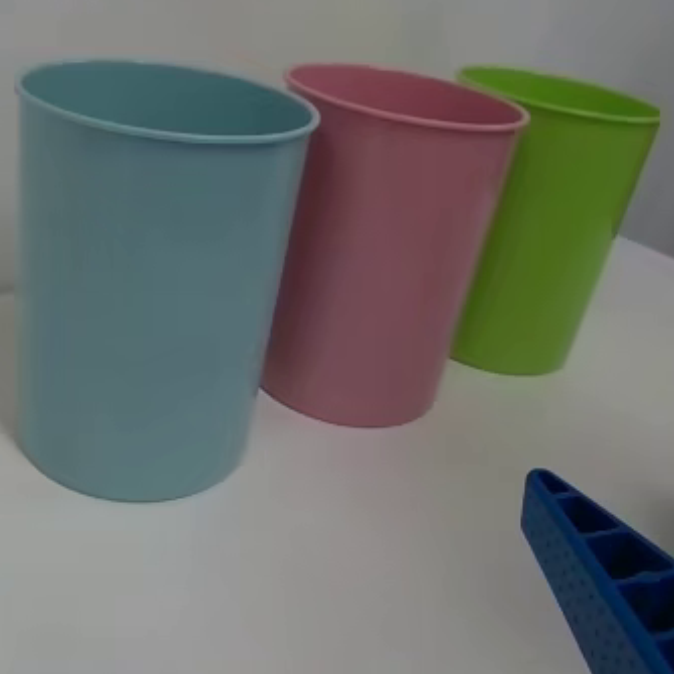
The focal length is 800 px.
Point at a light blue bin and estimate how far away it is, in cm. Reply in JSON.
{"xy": [150, 243], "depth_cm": 37.1}
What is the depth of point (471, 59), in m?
0.801
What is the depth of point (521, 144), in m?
0.582
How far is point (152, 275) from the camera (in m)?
0.379
